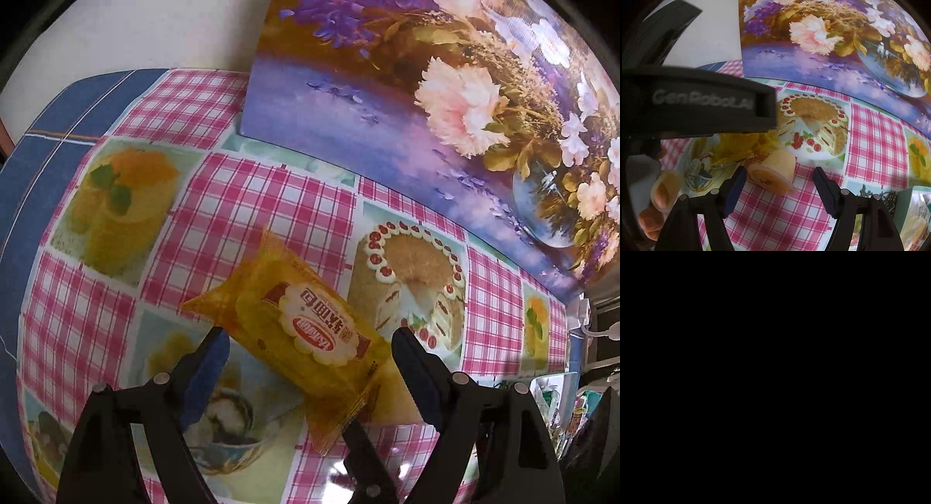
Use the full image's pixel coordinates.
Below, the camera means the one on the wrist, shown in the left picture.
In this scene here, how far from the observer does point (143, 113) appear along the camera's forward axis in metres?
0.161

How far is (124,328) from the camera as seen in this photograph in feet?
0.375

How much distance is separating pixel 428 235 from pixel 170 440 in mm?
215

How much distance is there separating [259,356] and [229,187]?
116 millimetres

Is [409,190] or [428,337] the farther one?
[409,190]

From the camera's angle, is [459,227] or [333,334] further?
[459,227]

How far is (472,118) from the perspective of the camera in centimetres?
11.8

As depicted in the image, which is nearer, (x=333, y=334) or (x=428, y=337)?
(x=333, y=334)

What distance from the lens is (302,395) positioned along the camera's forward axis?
0.130 metres

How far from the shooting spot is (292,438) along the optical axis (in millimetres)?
120

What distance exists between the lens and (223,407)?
117 mm

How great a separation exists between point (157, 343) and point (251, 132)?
0.172 metres

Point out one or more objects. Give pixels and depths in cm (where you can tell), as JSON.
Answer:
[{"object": "checked tablecloth", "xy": [251, 202], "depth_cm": 15.9}, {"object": "yellow snack packet", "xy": [306, 329], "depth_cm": 11.0}, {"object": "large flower painting", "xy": [427, 117], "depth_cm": 13.1}, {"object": "blue cloth", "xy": [58, 128]}]

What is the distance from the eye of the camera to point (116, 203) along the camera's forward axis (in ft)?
0.438

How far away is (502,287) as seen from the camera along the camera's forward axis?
0.653ft

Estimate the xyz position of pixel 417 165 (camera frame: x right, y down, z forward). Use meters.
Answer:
(0.088, -0.081, 0.167)

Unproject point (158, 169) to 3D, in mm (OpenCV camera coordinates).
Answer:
(-119, -76, 149)

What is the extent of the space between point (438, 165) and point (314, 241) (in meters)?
0.120
